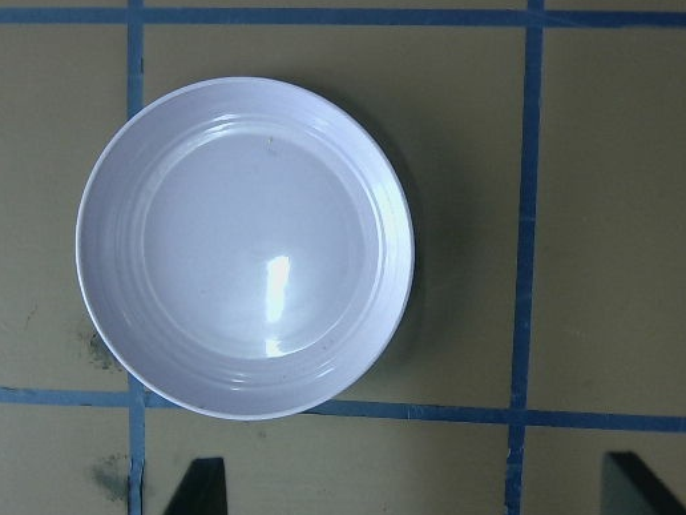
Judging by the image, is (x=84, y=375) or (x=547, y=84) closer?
(x=547, y=84)

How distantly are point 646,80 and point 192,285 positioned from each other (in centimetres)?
30.1

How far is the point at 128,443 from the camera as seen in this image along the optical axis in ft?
1.334

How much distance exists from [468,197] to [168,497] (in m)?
0.272

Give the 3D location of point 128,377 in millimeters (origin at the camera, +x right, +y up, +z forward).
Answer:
(-138, -77, 402)

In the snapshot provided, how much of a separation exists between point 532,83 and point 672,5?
91 millimetres

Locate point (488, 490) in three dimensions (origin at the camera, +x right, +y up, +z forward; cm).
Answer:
(9.1, -14.6, 38.5)

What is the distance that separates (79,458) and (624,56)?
424 mm

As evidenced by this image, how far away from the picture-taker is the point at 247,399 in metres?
0.378

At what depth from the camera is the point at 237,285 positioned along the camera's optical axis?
38.6 cm

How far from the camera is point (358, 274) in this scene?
1.237 feet

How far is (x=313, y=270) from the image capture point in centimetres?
38.1

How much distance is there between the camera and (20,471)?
417 mm

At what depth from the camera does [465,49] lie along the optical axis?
0.361m

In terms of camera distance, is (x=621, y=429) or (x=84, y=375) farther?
(x=84, y=375)

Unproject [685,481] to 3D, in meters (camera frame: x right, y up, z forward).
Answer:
(0.210, -0.137, 0.372)

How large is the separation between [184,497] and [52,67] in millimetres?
345

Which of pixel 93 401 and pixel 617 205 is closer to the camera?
pixel 617 205

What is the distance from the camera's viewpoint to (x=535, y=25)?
356mm

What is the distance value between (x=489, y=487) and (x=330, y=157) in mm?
227

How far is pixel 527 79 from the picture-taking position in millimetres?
359
